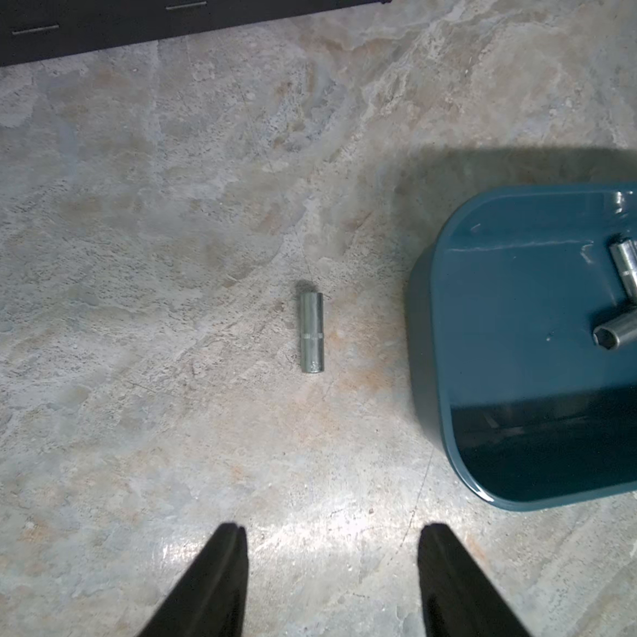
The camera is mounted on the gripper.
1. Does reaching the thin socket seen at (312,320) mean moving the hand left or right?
left
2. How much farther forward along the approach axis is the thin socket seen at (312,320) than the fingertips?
0.147 metres
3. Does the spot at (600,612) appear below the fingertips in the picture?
yes
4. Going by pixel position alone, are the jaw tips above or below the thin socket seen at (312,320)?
below
